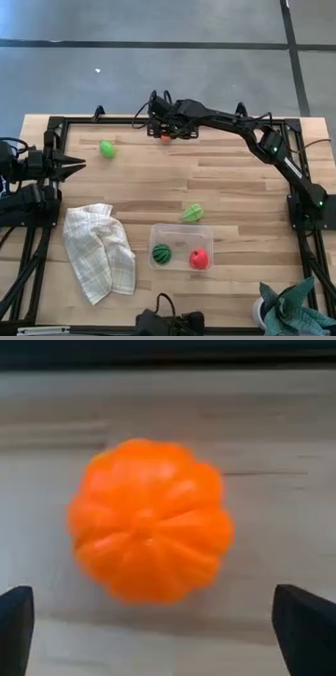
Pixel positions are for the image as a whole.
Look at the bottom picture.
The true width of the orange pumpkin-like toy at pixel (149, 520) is 50 mm.
